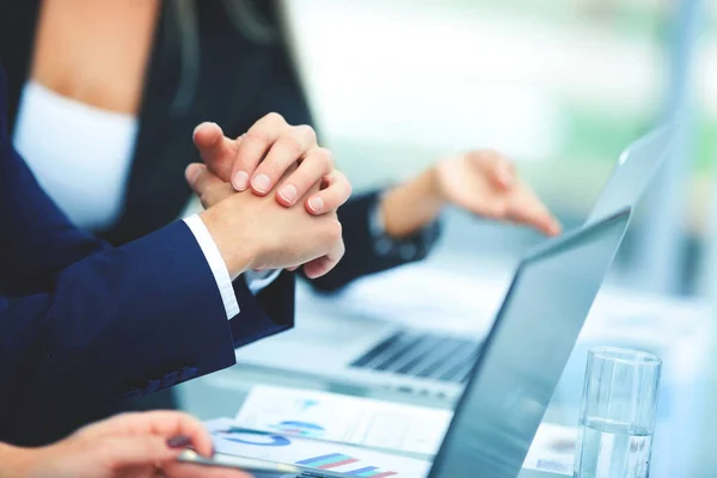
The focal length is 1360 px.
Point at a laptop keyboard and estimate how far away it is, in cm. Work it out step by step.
Location: (422, 356)
Opposite edges: (351, 363), (476, 357)
Size in the image = sqrt((476 - 351)**2 + (363 - 357)**2) = 125 px
True size ~ 14.4 cm
Depth = focal length * true size / size in the image = 1360 * 14.4 / 125 = 156.7 cm
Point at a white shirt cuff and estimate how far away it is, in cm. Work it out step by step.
Location: (214, 264)
Opposite edges: (194, 214), (236, 314)
Size in the image = sqrt((236 - 194)**2 + (314 - 214)**2) = 108 px
True size ~ 9.5 cm
Depth = focal length * true size / size in the image = 1360 * 9.5 / 108 = 119.6 cm
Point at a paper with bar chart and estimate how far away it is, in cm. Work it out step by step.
Location: (345, 418)
Opposite edges: (243, 406), (443, 433)
Size in the image = sqrt((443 - 243)**2 + (433 - 406)**2) = 202 px
True size ~ 19.8 cm
Depth = focal length * true size / size in the image = 1360 * 19.8 / 202 = 133.3 cm
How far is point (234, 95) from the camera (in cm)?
187.5
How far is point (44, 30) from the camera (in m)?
1.708
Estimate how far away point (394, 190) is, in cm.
187.9
